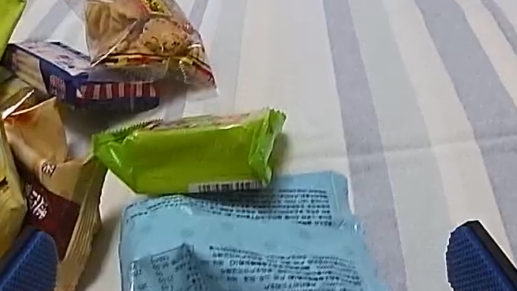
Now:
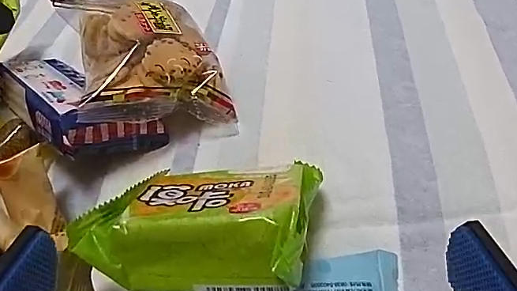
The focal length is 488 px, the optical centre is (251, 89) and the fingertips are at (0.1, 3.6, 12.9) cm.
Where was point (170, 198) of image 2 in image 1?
[168, 127]
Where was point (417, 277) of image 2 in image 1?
[364, 192]
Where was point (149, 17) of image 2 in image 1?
[145, 2]
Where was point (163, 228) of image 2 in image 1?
[166, 138]
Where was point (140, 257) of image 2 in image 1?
[146, 164]
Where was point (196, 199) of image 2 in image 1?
[189, 125]
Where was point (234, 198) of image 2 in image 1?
[219, 123]
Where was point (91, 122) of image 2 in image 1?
[98, 81]
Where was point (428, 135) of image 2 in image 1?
[372, 93]
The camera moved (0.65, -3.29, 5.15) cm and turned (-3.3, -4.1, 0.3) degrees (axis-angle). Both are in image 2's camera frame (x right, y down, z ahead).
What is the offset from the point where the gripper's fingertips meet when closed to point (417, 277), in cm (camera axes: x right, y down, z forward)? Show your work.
In image 1: (364, 192)
Lens distortion: too large to triangulate
Estimated depth ≈ 15.6 cm
Right of the camera ≈ 5.9 cm
Down from the camera ≈ 6.6 cm
Offset = (right, down, depth) - fingertips = (5.9, 6.6, 15.6) - (0.1, 3.6, 12.9) = (5.8, 3.0, 2.7) cm
If I closed now, would that point be between the fingertips? no
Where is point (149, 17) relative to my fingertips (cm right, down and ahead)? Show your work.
In image 1: (145, 2)
Lens distortion: small
Without the rotation = (145, 2) rotated by (3.3, 4.1, -0.3) degrees = (180, -26)
Disparity in y = -26 - 17 = -43 px
Pixels from centre = -26 - 89 = -115 px
Depth = (focal length * move down - pixels from centre * move ahead) / disparity = (488 * (-3.29) - (-115) * 5.15) / (-43) = (-1605.52 - (-592.25)) / (-43) = -1013.27 / (-43) = 23.6 cm
Right of the camera ≈ -5.1 cm
Down from the camera ≈ -3.6 cm
Offset = (right, down, depth) - fingertips = (-5.1, -3.6, 23.6) - (0.1, 3.6, 12.9) = (-5.2, -7.2, 10.7) cm
If I closed now, would that point be between the fingertips? no
